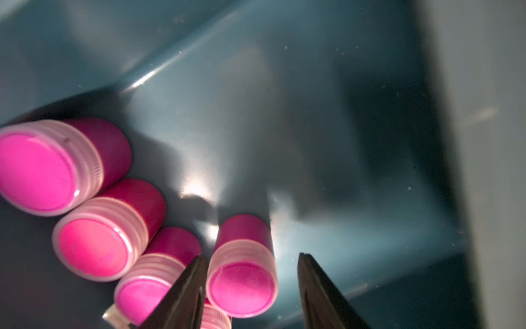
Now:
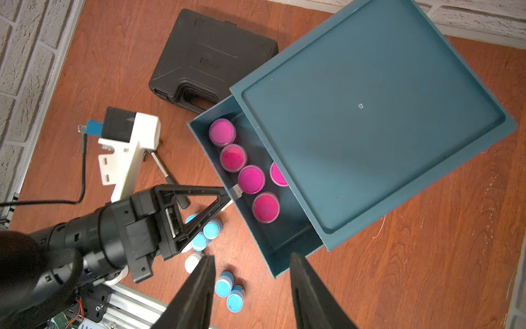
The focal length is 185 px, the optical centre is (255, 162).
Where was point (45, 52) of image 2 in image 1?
out of view
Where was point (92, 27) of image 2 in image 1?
out of view
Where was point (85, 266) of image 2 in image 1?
moved
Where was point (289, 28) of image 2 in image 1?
out of view
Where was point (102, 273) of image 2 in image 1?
moved
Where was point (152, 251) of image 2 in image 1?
moved
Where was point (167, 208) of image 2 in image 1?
moved
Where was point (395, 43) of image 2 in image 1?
out of view
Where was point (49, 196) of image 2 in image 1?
out of view
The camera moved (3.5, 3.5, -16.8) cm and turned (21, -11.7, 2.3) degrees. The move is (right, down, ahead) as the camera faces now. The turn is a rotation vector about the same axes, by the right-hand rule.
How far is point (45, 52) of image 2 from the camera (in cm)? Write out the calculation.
Same point in image 1: out of view, so can't triangulate
Estimated depth ≈ 48.7 cm
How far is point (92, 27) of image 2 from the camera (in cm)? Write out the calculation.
Same point in image 1: out of view, so can't triangulate
Estimated depth ≈ 48.7 cm
